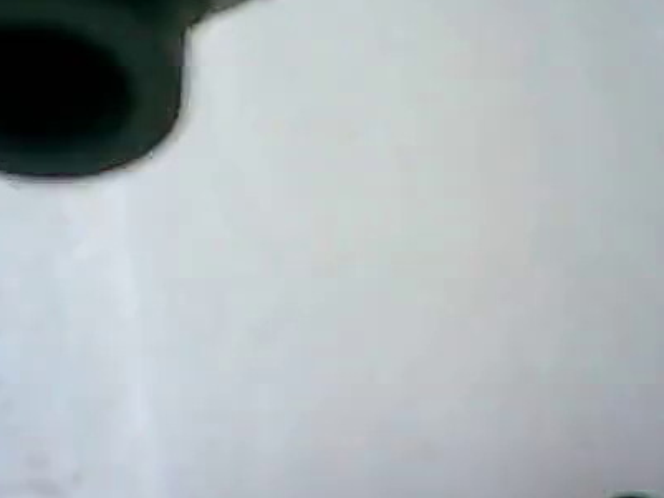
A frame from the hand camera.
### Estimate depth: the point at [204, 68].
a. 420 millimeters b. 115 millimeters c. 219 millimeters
c

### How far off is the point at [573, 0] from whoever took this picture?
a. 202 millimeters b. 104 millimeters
a

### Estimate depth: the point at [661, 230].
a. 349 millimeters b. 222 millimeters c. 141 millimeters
b

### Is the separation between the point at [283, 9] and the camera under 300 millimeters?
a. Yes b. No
a

